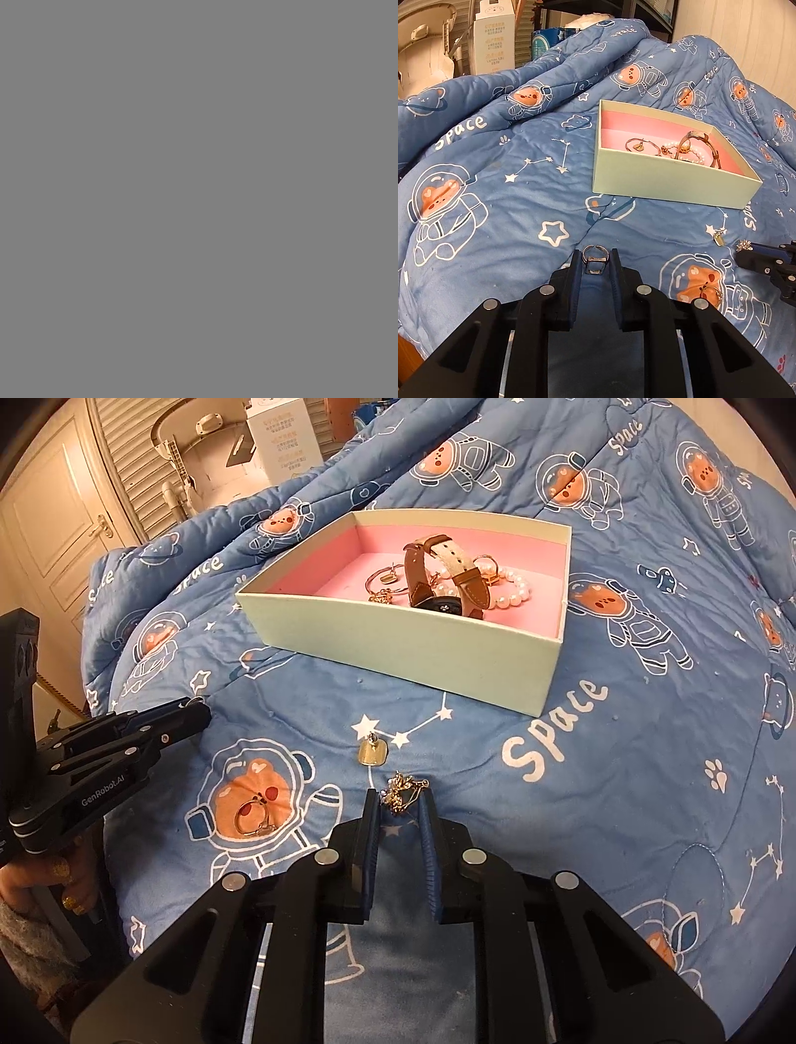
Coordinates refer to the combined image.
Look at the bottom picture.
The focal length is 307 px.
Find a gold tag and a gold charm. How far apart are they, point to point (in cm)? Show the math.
Gold tag: pixel (371, 751), depth: about 14.4 cm
Gold charm: pixel (401, 790), depth: about 12.5 cm
Gap across the image: about 2.0 cm
Depth gap = 14.4 - 12.5 = 1.9 cm
Straight-line distance = sqrt(gap across the image^2 + depth gap^2) = sqrt(2.0^2 + 1.9^2) = 2.8 cm
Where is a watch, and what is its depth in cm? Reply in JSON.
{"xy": [438, 578], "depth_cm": 22.3}
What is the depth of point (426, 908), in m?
0.098
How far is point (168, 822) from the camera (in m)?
0.129
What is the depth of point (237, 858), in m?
0.117
